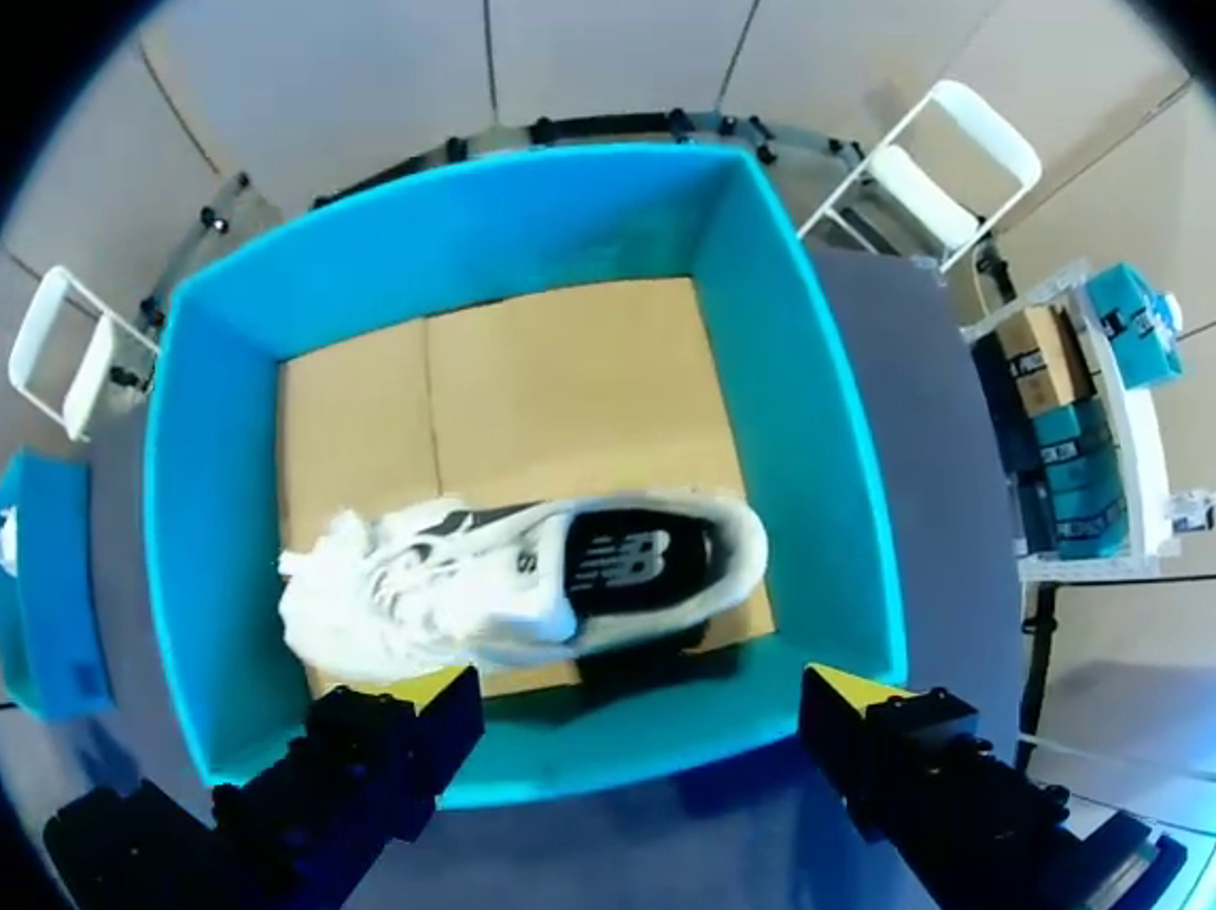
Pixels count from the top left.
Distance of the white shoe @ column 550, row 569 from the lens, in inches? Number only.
6.7
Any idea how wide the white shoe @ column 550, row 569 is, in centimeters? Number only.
6.8
